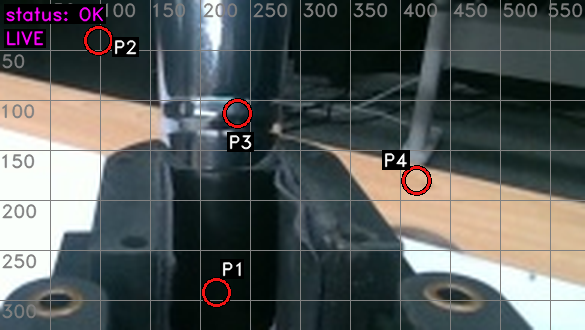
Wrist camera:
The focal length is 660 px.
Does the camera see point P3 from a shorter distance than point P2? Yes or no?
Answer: Yes
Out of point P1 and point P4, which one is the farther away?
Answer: Point P4
